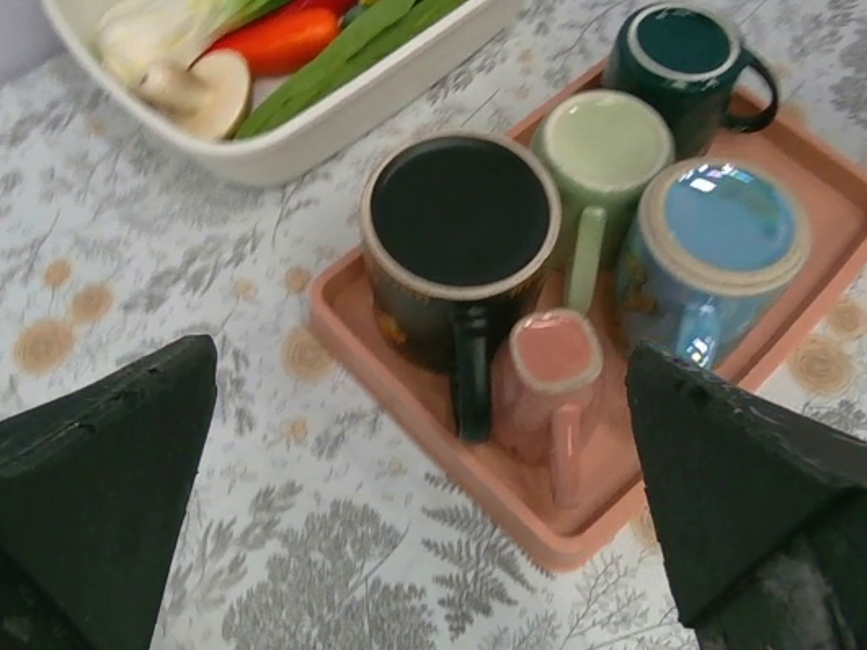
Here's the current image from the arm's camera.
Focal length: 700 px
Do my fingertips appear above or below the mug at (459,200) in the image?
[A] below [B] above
[A]
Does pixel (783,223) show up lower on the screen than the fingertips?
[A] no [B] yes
[A]
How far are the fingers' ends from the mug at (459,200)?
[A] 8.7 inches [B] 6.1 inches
[A]
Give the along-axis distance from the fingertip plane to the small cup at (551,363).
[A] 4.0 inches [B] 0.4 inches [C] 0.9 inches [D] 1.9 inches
[A]
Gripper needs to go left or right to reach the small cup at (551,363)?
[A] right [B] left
[A]
